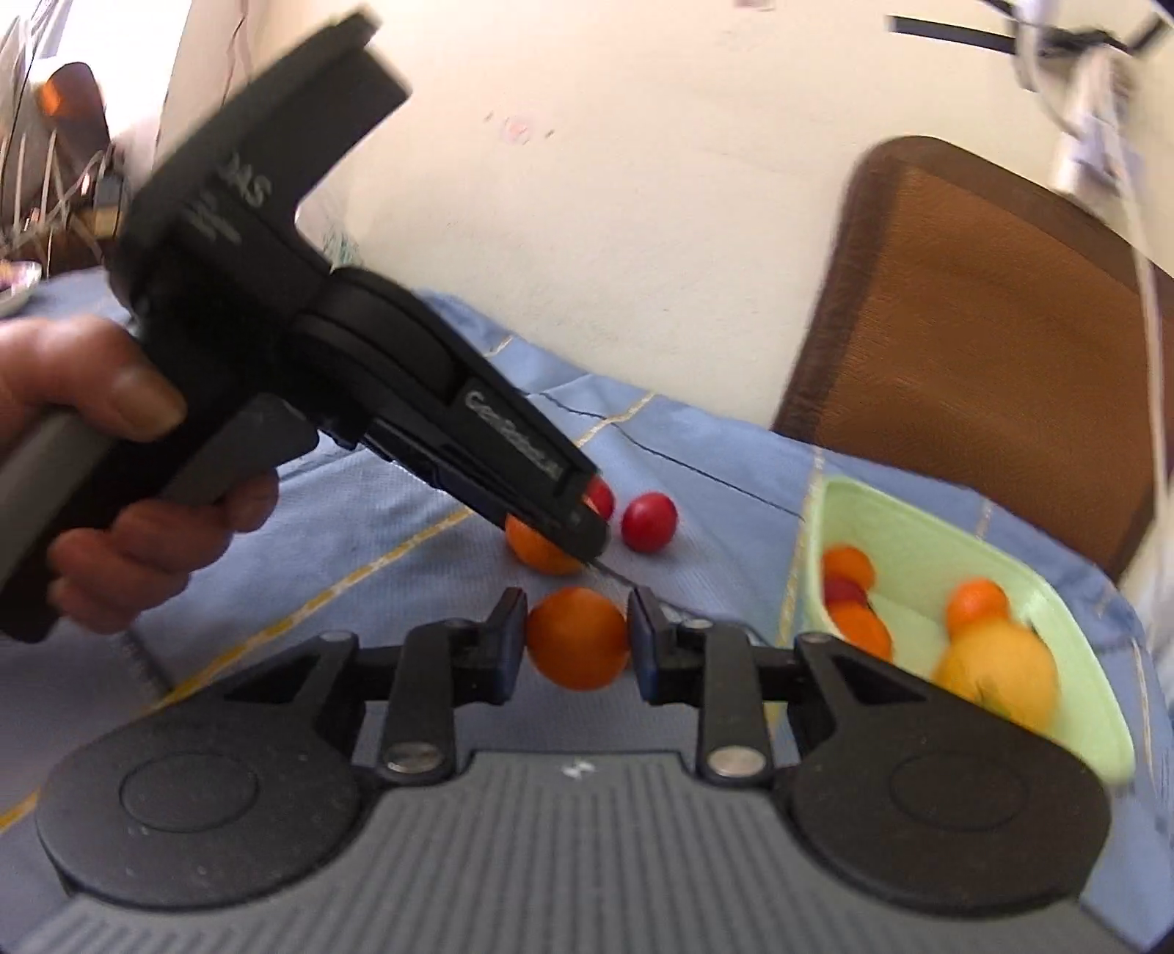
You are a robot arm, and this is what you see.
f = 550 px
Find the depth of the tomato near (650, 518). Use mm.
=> 252 mm
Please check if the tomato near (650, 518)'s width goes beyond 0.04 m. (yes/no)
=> No
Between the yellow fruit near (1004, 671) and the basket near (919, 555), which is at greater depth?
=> The basket
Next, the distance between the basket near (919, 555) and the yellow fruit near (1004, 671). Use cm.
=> 12.4 cm
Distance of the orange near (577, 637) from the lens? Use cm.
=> 12.9 cm
